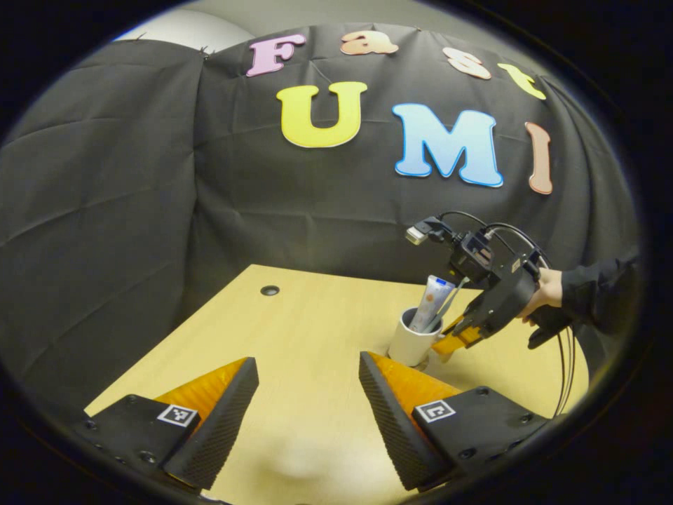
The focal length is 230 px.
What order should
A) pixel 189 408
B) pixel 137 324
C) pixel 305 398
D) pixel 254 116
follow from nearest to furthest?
1. pixel 189 408
2. pixel 305 398
3. pixel 137 324
4. pixel 254 116

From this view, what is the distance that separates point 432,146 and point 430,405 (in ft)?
2.756

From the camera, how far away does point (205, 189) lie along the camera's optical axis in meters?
0.821

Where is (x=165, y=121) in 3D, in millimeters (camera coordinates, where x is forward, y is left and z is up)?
(532, 654, 612)

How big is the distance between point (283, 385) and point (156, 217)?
79.7cm

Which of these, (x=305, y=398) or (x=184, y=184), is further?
(x=184, y=184)

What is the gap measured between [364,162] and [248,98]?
593mm

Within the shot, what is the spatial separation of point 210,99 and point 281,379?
1237 millimetres

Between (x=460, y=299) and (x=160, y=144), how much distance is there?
4.248 ft

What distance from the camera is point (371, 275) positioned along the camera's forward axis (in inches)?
33.49

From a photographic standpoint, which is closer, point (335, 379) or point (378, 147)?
point (335, 379)

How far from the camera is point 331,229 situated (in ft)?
2.703

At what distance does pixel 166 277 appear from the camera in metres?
0.715

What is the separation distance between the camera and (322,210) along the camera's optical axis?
0.805 meters

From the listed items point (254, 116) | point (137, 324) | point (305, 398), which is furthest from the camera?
point (254, 116)

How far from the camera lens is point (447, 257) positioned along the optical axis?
2.516ft

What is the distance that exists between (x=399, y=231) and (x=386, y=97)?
597 mm

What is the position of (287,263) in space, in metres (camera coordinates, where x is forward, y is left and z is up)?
(0.889, 0.201, -0.051)

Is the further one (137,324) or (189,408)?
(137,324)

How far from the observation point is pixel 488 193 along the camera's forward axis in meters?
0.651

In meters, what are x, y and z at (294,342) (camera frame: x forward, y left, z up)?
(0.472, 0.092, -0.239)

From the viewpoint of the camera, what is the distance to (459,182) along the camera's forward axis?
26.57 inches

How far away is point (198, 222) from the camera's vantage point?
877mm
